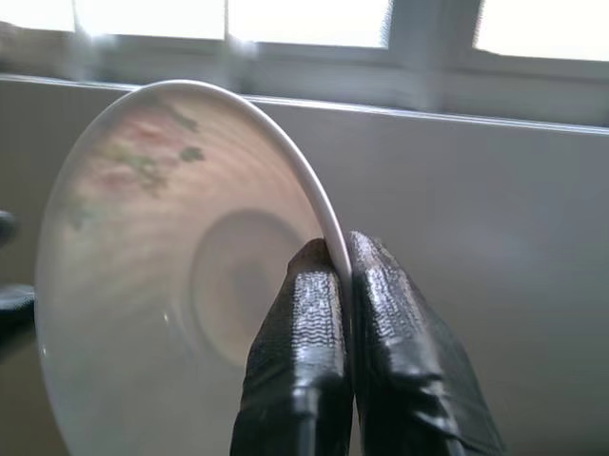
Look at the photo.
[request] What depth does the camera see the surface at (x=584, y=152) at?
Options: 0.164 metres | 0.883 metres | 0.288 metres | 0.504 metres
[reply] 0.288 metres
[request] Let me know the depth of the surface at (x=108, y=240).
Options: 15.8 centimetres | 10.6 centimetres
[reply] 15.8 centimetres
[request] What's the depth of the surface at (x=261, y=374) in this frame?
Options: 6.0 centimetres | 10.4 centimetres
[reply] 6.0 centimetres
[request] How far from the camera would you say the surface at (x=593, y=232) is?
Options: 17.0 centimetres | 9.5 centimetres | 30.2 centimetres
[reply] 30.2 centimetres
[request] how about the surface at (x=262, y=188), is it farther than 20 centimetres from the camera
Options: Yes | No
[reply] No
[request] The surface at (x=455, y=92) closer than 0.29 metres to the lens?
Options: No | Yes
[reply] No
